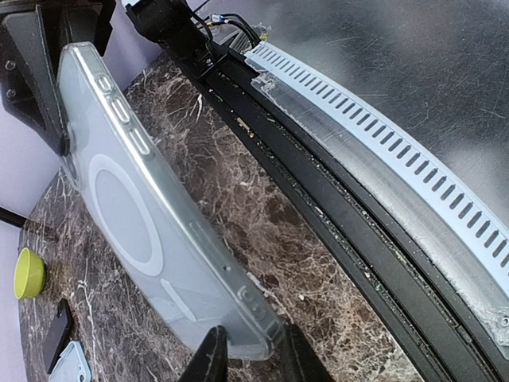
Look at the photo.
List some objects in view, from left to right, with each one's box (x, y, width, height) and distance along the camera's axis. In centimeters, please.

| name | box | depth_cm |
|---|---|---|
| yellow-green cup | [14, 248, 31, 51] | 39.4 |
| black phone | [43, 299, 30, 75] | 33.5 |
| light blue phone case | [49, 341, 42, 41] | 31.1 |
| black metal rail | [176, 53, 333, 329] | 15.0 |
| white slotted plastic strip | [246, 42, 263, 254] | 17.5 |

